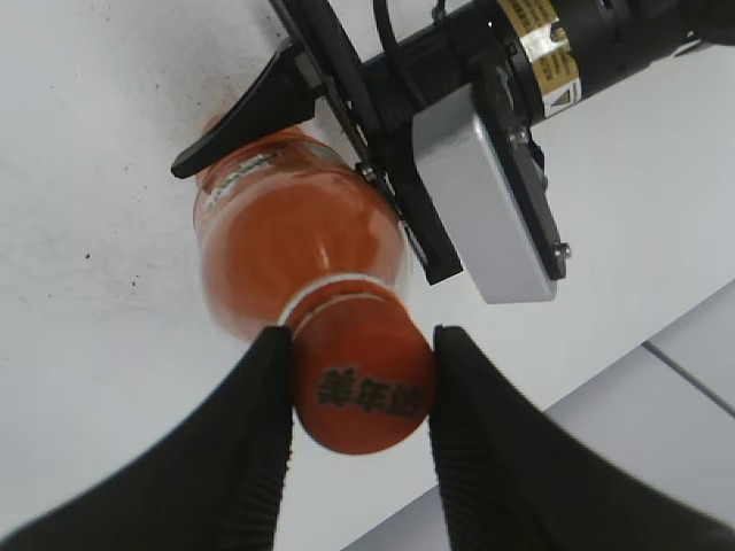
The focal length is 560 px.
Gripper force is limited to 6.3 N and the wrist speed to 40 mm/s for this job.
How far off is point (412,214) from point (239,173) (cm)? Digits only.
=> 8.6
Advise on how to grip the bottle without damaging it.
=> Grip it around the body with gentle, even pressure so the plastic isn't crushed.
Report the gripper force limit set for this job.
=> 6.3 N
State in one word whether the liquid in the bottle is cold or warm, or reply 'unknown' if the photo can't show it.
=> Unknown
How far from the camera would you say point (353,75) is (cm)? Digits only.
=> 21.6
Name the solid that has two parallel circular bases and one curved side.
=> A cylinder
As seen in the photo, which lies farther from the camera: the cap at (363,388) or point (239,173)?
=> point (239,173)
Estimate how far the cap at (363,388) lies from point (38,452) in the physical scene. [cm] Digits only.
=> 34.4
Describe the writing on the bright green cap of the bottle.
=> The cap is orange, not green, and it has dark Chinese characters on it.
